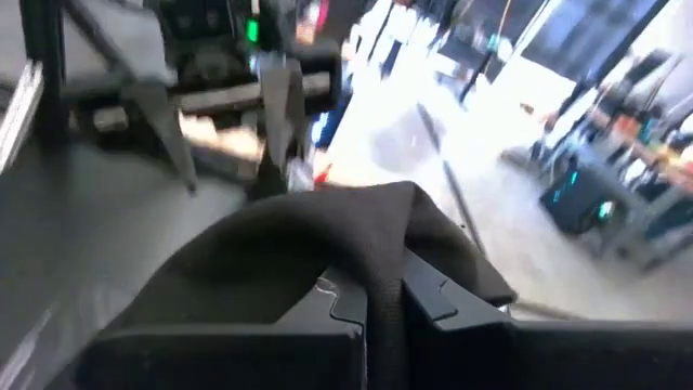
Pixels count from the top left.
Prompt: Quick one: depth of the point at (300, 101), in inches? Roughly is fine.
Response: around 10 in

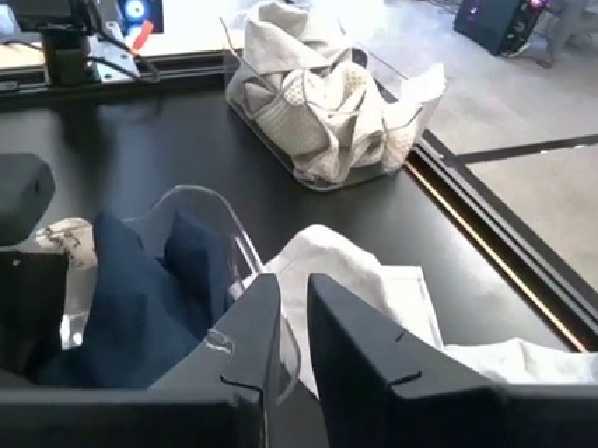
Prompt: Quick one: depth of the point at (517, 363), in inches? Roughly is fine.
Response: around 14 in

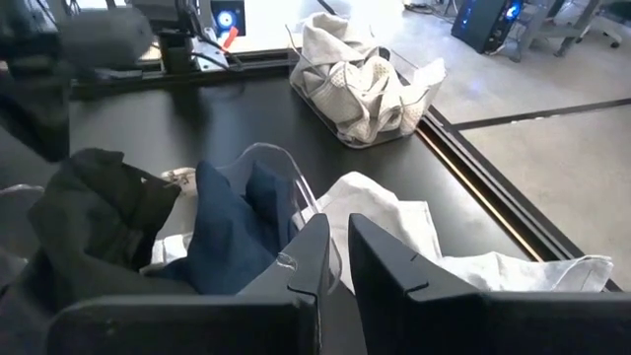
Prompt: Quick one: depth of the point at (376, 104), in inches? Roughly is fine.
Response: around 18 in

